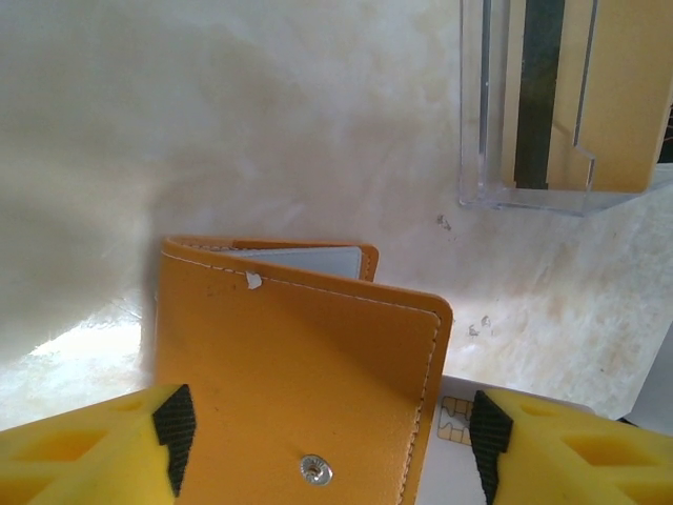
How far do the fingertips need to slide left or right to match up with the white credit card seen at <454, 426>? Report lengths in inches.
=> 1.1in right.
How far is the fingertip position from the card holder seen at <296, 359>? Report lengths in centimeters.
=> It's 1.5cm.
